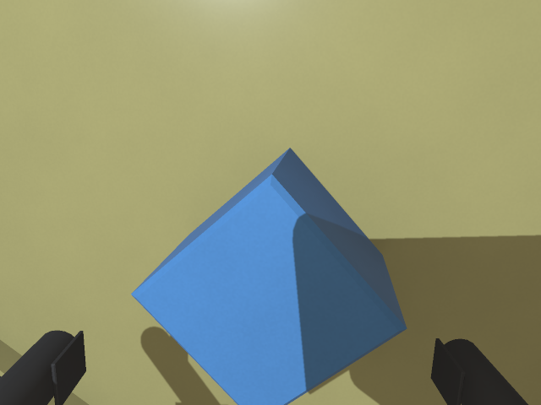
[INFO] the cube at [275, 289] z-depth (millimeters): 88
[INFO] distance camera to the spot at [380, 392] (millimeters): 143
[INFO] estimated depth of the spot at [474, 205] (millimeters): 122
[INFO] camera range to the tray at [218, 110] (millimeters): 125
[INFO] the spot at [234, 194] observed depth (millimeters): 131
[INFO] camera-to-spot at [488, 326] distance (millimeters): 131
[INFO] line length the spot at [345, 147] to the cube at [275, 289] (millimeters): 54
